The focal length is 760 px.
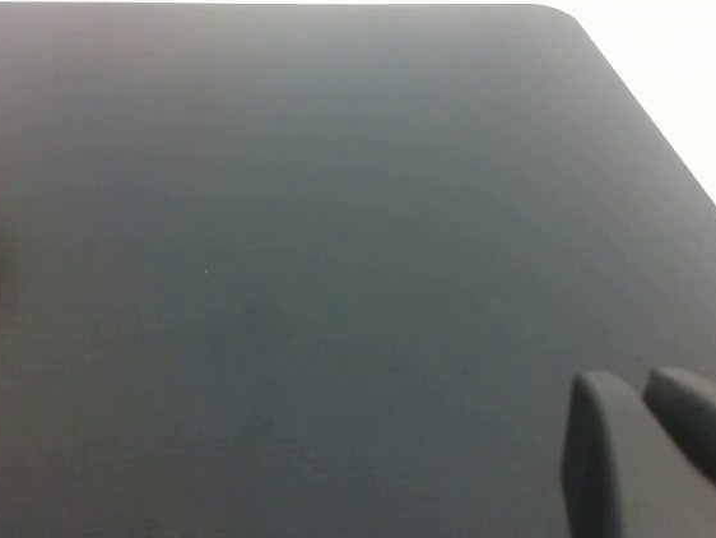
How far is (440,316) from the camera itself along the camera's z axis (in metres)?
0.331

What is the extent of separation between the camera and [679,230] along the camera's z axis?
1.332 ft

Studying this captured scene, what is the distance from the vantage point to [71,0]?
52.4cm

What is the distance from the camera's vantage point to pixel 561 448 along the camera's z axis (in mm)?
287

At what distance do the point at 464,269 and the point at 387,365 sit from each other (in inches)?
2.93

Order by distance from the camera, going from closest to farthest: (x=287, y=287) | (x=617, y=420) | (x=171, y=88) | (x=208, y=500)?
(x=617, y=420) → (x=208, y=500) → (x=287, y=287) → (x=171, y=88)

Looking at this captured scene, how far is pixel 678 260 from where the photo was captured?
38.5 centimetres

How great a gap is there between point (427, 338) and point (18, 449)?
16.0cm

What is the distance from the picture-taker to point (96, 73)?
1.464 feet

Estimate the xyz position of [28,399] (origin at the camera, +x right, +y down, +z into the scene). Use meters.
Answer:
(-0.117, 0.047, 0.271)

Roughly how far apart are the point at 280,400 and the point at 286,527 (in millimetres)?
51

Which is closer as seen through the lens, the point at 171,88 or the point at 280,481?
the point at 280,481

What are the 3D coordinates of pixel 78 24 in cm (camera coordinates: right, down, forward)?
(-17.8, -15.5, 49.0)

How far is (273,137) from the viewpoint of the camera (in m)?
0.421

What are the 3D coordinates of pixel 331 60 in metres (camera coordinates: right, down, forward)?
(-0.017, -0.135, 0.500)

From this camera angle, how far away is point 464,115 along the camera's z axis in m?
0.468

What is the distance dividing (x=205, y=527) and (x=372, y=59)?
0.349 meters

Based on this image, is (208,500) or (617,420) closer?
(617,420)

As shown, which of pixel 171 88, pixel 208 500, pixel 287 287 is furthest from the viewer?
pixel 171 88

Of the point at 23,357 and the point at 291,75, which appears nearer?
the point at 23,357

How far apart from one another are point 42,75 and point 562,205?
298mm

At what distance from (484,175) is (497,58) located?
0.493 ft

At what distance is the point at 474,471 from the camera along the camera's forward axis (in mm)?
274
